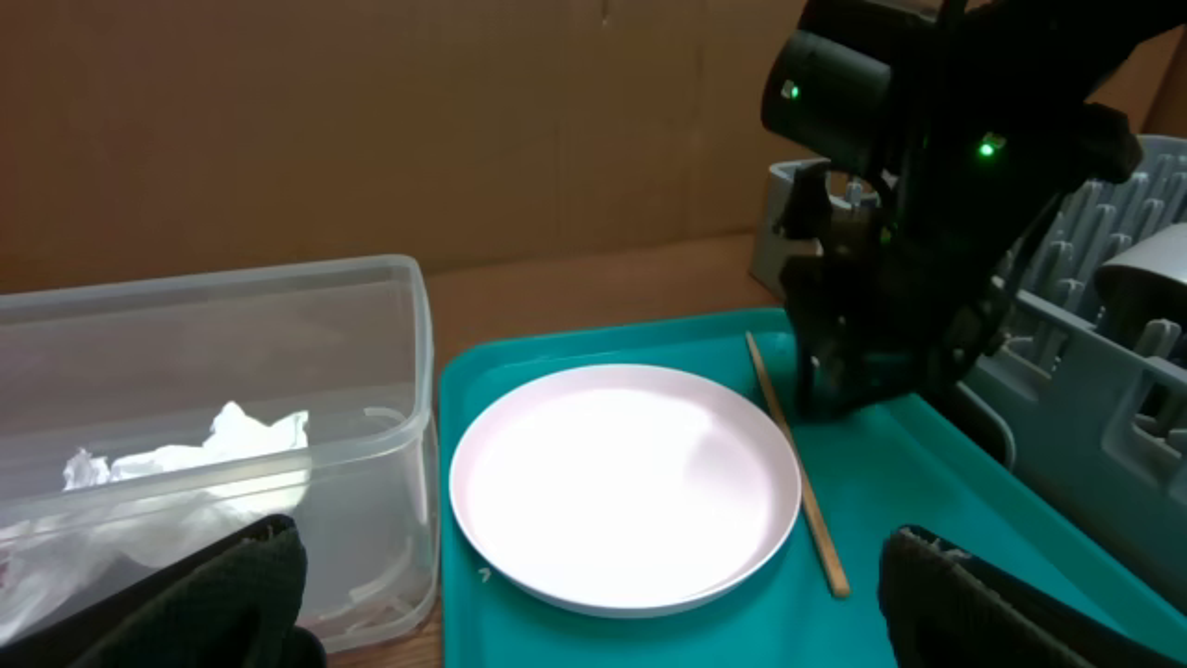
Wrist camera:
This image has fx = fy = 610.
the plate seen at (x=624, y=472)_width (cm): 18
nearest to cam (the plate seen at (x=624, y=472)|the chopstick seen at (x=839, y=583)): chopstick
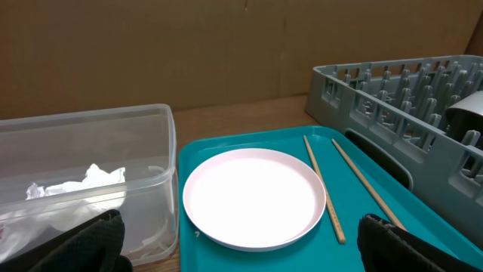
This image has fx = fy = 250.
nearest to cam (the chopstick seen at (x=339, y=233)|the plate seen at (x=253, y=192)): chopstick
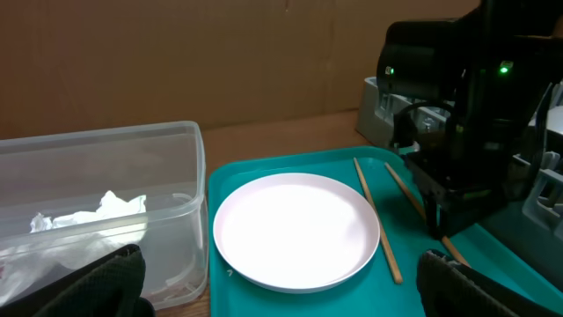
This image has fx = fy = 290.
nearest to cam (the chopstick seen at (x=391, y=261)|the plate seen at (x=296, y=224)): chopstick
